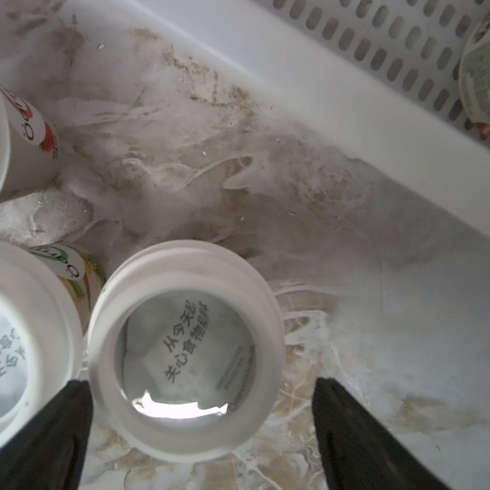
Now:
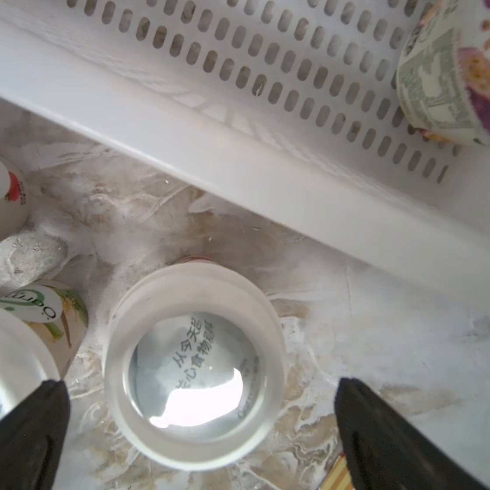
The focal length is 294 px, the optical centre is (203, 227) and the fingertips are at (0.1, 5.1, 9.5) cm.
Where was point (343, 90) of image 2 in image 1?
[401, 75]
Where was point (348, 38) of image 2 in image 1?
[412, 21]
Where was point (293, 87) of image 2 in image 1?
[348, 67]
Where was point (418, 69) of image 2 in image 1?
out of view
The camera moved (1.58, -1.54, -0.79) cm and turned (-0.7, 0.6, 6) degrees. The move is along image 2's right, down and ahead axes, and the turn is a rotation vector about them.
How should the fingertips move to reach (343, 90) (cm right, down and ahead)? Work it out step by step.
In image 1: (401, 75)
Lens distortion: small
Corrected for the turn = (401, 75) rotated by (0.7, -0.6, -6) degrees = (381, 52)
Shift in x = 381 - 343 = 38 px
Pixels from centre = 381 - 203 = 178 px
Depth = (focal length × move right - pixels from centre × move ahead) / shift = (294 × 1.58 - 178 × (-0.79)) / 38 = (464.52 - (-140.62)) / 38 = 605.14 / 38 = 15.9 cm
Right of the camera ≈ 7.6 cm
Down from the camera ≈ -6.9 cm
From the fingertips = (right, down, depth) - fingertips = (7.6, -6.9, 15.9) - (0.1, 5.1, 9.5) = (7.5, -12.0, 6.4) cm
Between the fingers? no
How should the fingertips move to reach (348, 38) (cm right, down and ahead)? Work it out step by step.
In image 1: (412, 21)
Lens distortion: small
Corrected for the turn = (412, 21) rotated by (0.7, -0.6, -6) degrees = (386, -4)
Shift in y = -4 - 38 = -42 px
Pixels from centre = -4 - 227 = -231 px
Depth = (focal length × move down - pixels from centre × move ahead) / shift = (294 × (-1.54) - (-231) × (-0.79)) / (-42) = (-452.76 - 182.49) / (-42) = -635.25 / (-42) = 15.1 cm
Right of the camera ≈ 7.5 cm
Down from the camera ≈ -9.1 cm
From the fingertips = (right, down, depth) - fingertips = (7.5, -9.1, 15.1) - (0.1, 5.1, 9.5) = (7.4, -14.2, 5.6) cm
Between the fingers? no
